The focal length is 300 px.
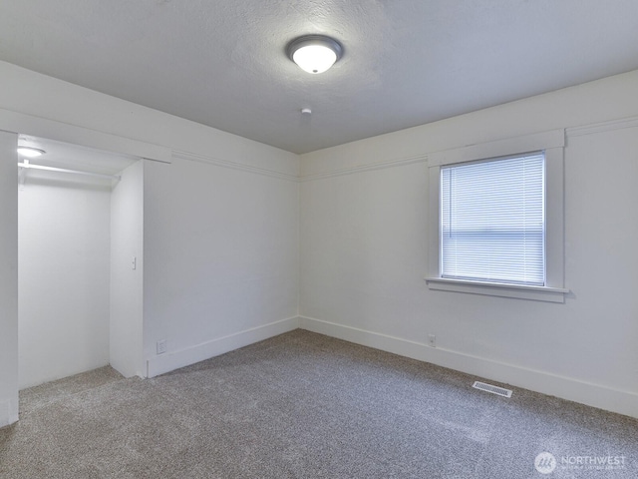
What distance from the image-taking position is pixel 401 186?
3.49 metres

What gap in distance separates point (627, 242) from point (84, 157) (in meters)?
4.58

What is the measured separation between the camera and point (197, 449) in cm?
190

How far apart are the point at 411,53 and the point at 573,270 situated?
217 cm

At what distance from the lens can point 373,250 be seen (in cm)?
373

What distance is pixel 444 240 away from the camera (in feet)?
10.5

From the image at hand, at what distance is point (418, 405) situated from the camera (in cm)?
241

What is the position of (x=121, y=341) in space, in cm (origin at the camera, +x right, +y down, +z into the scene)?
(-209, 108, 319)

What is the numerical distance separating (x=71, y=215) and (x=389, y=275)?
3529 mm

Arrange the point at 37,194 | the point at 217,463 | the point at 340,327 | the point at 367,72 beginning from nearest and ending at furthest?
the point at 217,463, the point at 367,72, the point at 37,194, the point at 340,327

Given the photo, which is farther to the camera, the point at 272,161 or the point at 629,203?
the point at 272,161

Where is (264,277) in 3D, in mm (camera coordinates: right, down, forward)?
(-725, 512, 4027)

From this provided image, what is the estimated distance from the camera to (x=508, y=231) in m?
2.81

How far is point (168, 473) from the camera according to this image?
170 centimetres

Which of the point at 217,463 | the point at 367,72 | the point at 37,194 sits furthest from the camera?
the point at 37,194

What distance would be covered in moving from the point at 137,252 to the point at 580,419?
155 inches

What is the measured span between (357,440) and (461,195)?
7.91 feet

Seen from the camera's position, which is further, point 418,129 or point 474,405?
point 418,129

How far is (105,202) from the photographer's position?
3418 mm

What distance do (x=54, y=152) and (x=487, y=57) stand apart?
3.55m

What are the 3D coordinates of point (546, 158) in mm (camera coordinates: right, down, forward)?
(1957, -698, 2594)

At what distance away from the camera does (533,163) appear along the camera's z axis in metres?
2.68

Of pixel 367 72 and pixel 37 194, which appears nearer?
pixel 367 72
